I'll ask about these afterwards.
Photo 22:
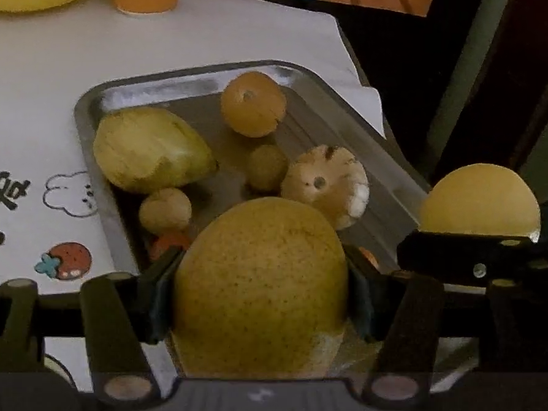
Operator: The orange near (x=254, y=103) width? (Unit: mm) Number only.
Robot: 46
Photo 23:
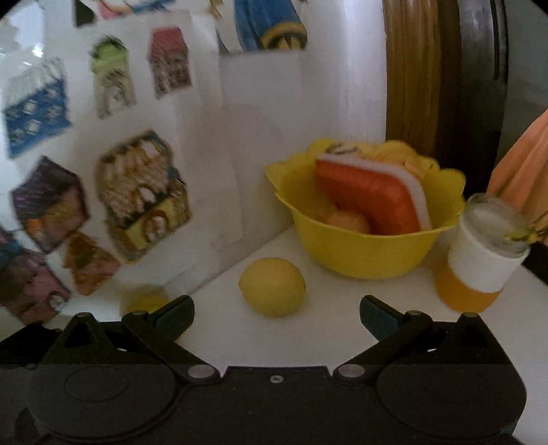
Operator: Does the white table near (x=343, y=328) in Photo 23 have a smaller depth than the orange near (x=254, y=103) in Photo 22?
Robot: Yes.
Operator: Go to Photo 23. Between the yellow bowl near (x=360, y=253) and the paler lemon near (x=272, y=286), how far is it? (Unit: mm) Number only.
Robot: 82
